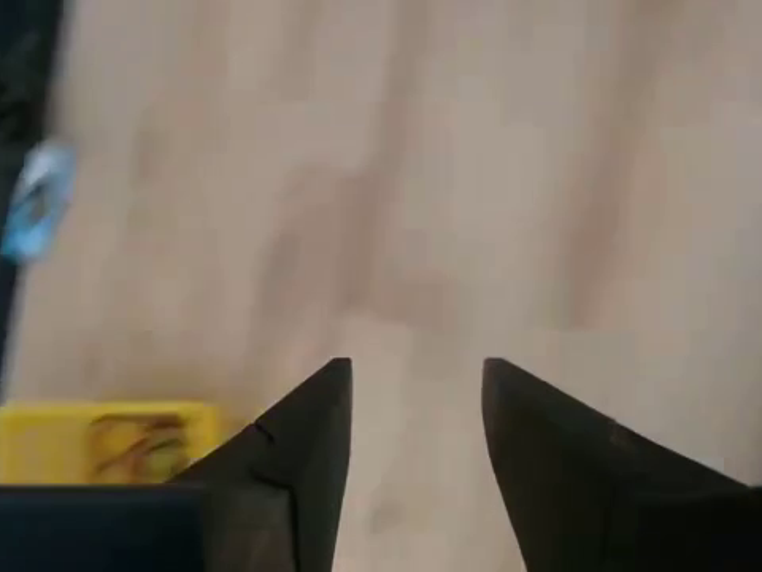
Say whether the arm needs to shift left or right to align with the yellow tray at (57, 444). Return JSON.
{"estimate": "left"}
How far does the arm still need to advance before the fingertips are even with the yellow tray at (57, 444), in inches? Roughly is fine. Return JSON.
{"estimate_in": 6}
